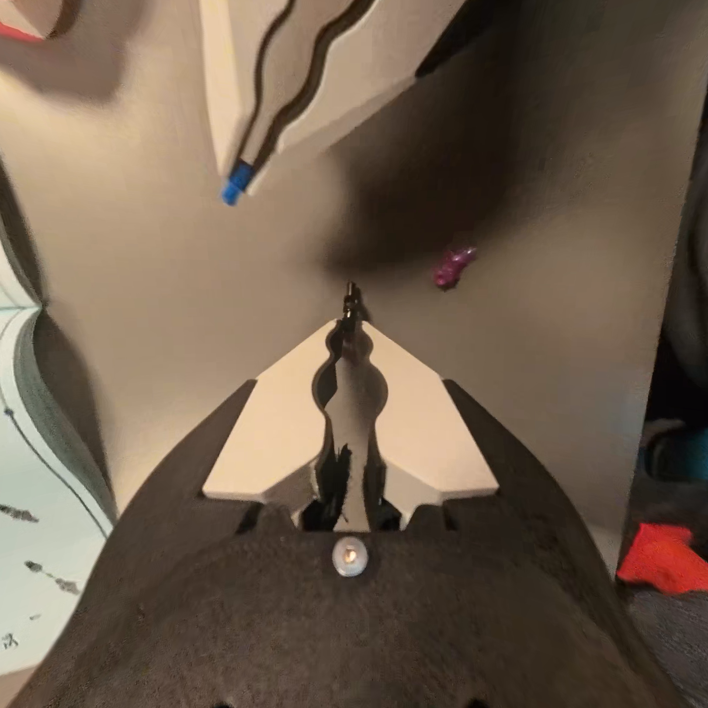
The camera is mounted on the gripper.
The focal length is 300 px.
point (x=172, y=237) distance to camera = 5.3 inches
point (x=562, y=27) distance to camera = 5.9 inches
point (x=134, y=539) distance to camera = 2.2 inches
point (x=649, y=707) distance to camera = 1.5 inches
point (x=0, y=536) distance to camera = 5.7 inches
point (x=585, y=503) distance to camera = 9.2 inches
